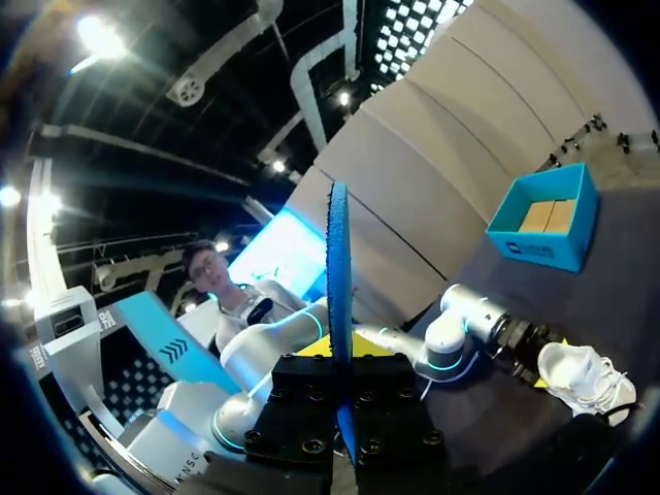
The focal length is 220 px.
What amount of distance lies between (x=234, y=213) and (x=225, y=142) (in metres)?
1.912

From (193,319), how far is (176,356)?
1.009 meters

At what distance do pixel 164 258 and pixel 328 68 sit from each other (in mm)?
6297

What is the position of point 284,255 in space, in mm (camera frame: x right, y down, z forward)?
(-510, 14, 1784)

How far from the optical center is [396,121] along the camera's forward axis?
1618mm

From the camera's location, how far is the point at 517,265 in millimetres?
578

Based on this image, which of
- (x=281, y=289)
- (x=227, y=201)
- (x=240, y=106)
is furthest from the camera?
(x=227, y=201)

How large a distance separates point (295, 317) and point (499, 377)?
1.799 ft

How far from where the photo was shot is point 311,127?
5.147 m

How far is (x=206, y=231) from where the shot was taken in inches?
186.24

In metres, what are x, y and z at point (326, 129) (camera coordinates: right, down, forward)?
(-0.520, -3.517, 5.438)

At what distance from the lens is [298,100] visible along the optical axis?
4.327 meters

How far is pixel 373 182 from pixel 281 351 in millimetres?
1704

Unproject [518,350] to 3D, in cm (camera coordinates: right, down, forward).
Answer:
(34.8, 19.4, 30.0)

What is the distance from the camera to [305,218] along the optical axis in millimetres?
2027

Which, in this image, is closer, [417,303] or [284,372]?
[284,372]

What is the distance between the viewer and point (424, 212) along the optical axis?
1807 millimetres

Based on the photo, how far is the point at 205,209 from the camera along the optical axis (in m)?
4.582

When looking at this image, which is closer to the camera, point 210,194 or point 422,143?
point 422,143

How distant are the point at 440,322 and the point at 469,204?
5.356ft

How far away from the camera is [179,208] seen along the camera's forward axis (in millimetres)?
4008

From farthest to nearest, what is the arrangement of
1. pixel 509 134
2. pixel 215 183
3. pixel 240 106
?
pixel 215 183
pixel 240 106
pixel 509 134

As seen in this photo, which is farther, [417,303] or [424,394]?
[417,303]
